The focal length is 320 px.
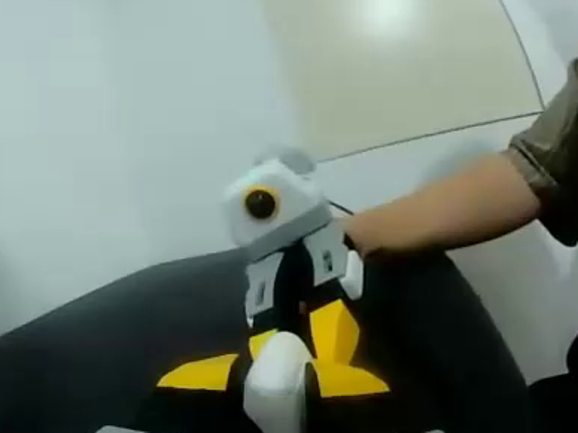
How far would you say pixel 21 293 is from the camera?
43.2 centimetres

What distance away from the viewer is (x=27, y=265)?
0.461 metres

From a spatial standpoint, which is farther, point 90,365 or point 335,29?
point 335,29

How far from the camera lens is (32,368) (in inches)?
8.83

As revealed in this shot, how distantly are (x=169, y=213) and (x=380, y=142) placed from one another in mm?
551

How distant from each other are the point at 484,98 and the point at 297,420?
73.4 cm

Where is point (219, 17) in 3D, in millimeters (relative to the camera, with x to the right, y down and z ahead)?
(-168, -500, 663)

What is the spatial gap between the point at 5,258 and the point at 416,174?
33.91 inches

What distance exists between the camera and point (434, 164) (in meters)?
0.632

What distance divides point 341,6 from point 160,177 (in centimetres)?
62.2

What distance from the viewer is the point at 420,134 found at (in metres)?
0.628

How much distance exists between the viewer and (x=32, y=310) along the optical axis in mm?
447

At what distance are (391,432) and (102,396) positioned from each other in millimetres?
211

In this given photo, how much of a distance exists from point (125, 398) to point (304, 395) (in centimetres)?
15.3

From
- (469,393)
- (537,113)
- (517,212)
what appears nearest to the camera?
(469,393)

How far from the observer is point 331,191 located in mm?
691

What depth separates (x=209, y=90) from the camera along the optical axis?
70.2cm

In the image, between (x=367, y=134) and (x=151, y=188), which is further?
(x=151, y=188)

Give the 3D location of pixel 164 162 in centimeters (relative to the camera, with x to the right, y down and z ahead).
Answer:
(-31.9, -13.8, 76.2)

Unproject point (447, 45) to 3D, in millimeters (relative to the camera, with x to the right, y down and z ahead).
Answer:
(362, -383, 570)

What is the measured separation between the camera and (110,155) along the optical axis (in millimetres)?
729

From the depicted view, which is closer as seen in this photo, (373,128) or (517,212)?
(517,212)

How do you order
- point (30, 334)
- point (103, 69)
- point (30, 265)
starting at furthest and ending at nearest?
1. point (103, 69)
2. point (30, 265)
3. point (30, 334)
